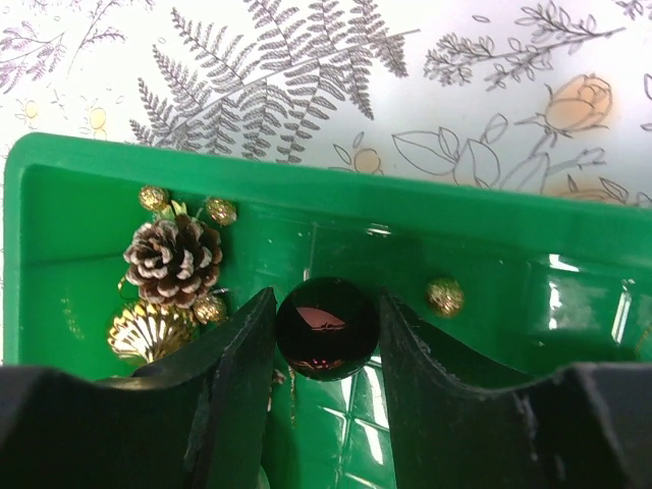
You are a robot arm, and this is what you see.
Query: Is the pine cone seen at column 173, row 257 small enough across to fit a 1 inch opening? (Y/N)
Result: N
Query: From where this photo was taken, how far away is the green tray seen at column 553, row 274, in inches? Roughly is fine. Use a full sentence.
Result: Seen from the camera, the green tray seen at column 553, row 274 lies at a depth of 5 inches.
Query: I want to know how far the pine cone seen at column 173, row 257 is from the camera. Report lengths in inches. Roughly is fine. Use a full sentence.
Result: From the lens, the pine cone seen at column 173, row 257 is about 6 inches away.
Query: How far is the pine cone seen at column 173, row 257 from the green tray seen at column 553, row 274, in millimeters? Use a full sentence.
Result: The estimated distance from the green tray seen at column 553, row 274 to the pine cone seen at column 173, row 257 is 136 millimeters.
